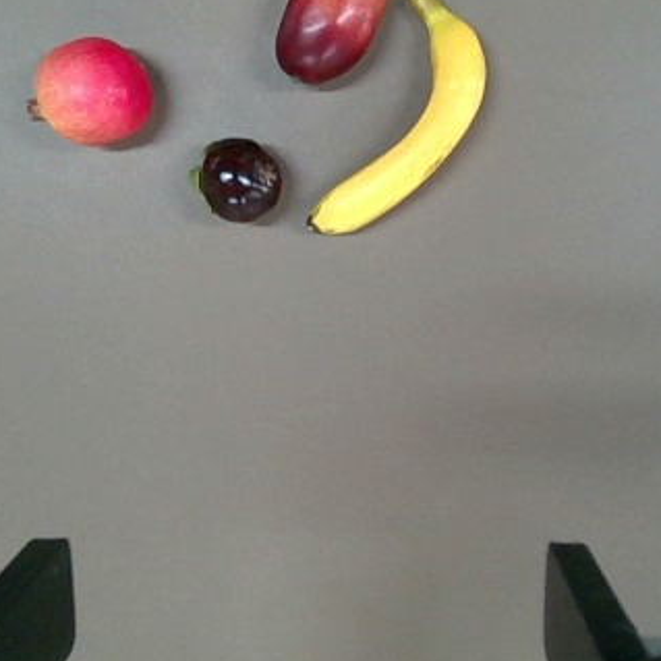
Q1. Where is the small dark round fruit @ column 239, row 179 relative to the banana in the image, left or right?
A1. Left.

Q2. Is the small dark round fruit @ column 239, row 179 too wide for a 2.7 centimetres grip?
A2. Yes.

